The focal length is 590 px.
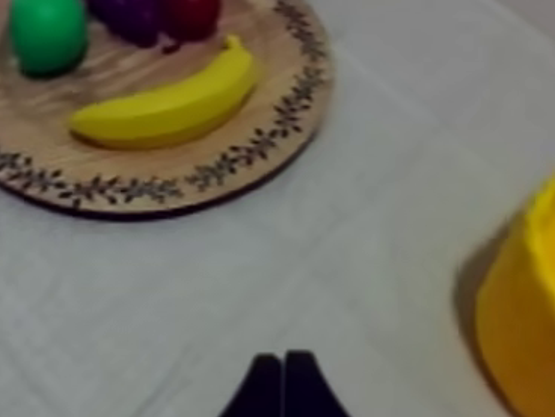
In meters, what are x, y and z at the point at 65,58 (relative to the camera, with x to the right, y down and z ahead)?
(-0.150, -0.106, 0.385)

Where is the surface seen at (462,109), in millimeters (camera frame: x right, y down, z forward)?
(155, -84, 473)

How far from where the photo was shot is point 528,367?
0.31 m

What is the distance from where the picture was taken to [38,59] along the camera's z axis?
37.6 centimetres

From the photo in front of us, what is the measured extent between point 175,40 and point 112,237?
0.568ft

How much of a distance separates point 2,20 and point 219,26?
0.582ft

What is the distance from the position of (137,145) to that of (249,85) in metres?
0.09

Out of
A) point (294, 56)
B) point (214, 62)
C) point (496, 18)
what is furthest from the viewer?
point (496, 18)

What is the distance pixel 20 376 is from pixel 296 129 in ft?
0.79

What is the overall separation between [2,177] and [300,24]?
10.29 inches

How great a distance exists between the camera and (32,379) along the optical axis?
11.57 inches

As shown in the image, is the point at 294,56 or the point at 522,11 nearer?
the point at 294,56

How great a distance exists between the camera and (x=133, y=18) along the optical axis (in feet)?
1.34

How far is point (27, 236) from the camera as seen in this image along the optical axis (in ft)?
1.10

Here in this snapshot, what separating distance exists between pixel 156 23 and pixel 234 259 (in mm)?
189

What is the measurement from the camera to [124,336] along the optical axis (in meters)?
0.32

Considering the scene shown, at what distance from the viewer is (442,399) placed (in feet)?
1.12

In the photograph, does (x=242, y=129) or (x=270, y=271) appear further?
(x=242, y=129)

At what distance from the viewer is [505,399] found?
13.83 inches

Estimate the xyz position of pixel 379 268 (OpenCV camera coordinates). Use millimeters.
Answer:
(66, 39, 379)

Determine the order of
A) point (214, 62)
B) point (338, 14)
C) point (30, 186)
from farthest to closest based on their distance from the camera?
point (338, 14) → point (214, 62) → point (30, 186)

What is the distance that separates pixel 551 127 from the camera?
49.3cm
